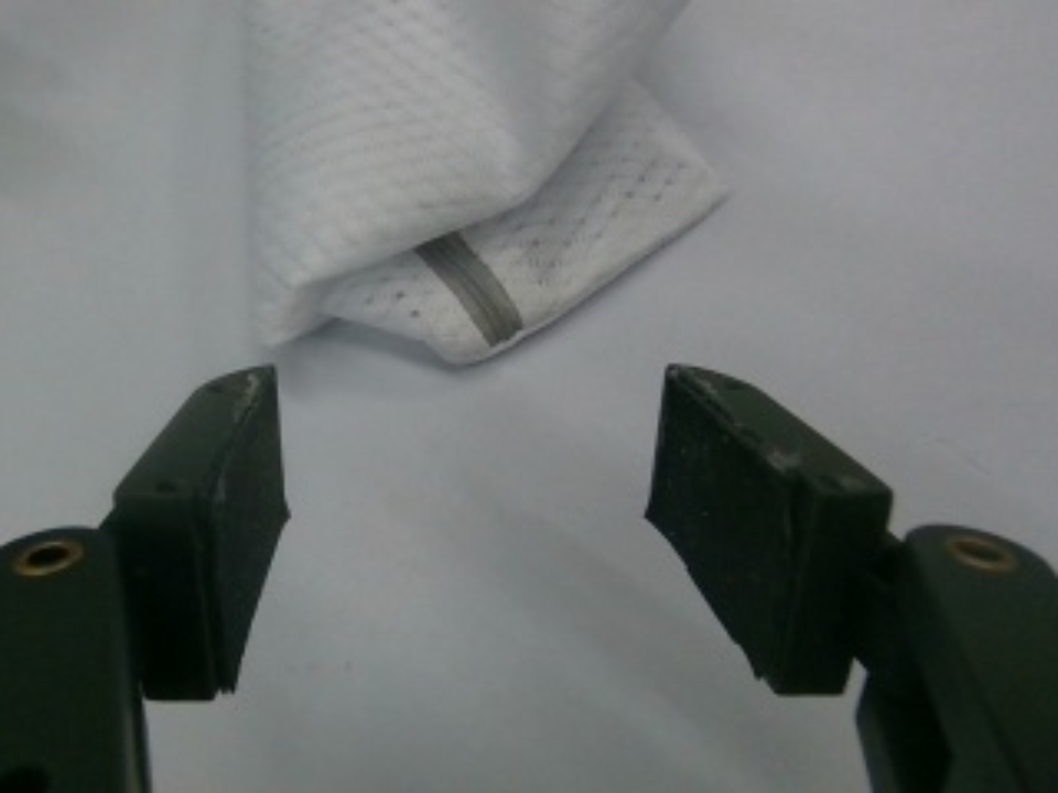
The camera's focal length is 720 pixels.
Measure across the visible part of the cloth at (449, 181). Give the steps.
Real span ≈ 12.2 cm
Edge pixels: (256, 181), (719, 181)
Span in the image = 719 - 256 = 463 px
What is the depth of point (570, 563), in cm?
15.1
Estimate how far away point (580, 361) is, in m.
0.17
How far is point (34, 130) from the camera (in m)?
0.27
